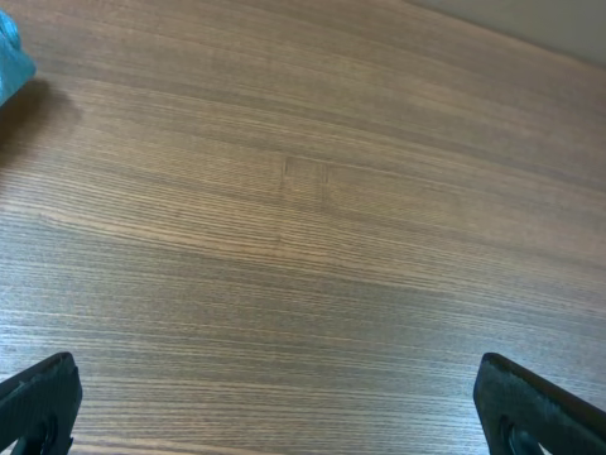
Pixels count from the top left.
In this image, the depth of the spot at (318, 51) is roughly 42 cm.
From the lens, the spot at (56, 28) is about 33 cm away.
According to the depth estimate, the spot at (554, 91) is 53 cm from the camera.
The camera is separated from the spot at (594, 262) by 41 cm.
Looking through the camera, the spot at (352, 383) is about 28 cm away.
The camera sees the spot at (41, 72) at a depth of 30 cm.
